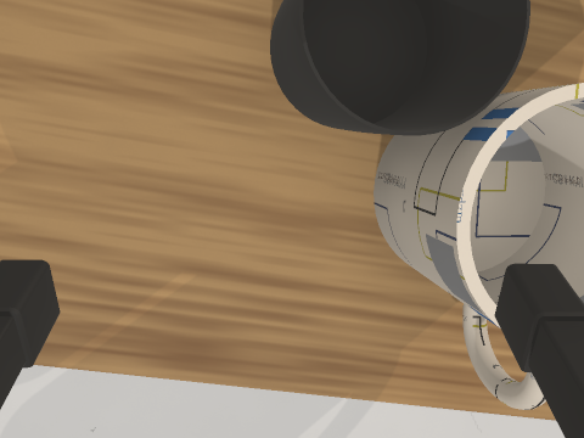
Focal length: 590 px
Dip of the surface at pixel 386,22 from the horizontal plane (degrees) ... 0
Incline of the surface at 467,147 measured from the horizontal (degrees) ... 89
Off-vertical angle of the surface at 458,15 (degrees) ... 1
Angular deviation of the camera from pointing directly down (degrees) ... 13
